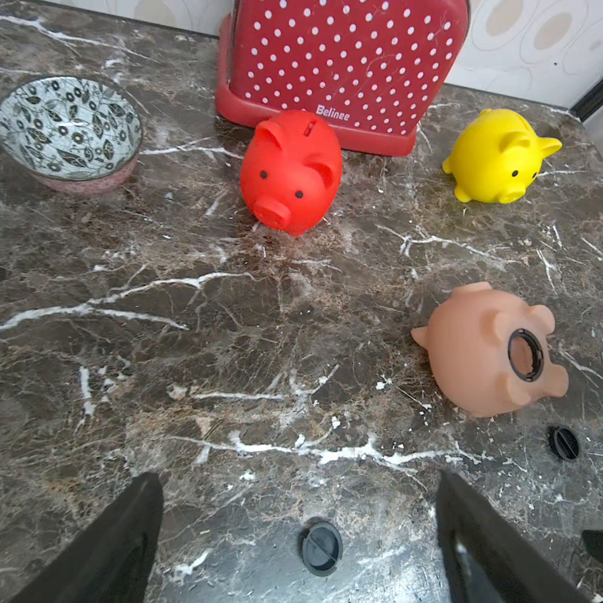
I need to point straight at the red polka-dot toaster near 354,61. How much left/right, how much up/down?
Answer:
Roughly 6.2 cm right and 14.0 cm up.
So is the peach-pink piggy bank near 485,333 left of the fingers, or right of them?
Answer:
It's right for the peach-pink piggy bank near 485,333.
How far in the gripper's pointing direction does the red polka-dot toaster near 354,61 lie beyond the fingertips?
Answer:
That'd be 37.5 cm.
How far ahead of your fingertips is the peach-pink piggy bank near 485,333, counting only the way the gripper faces?
Answer:
It's 18.9 cm.
Determine the lateral and vertical displacement of the end effector required to align it with the red piggy bank near 290,174 in the end effector's frame.
Answer:
0.6 cm left and 4.5 cm up, roughly.
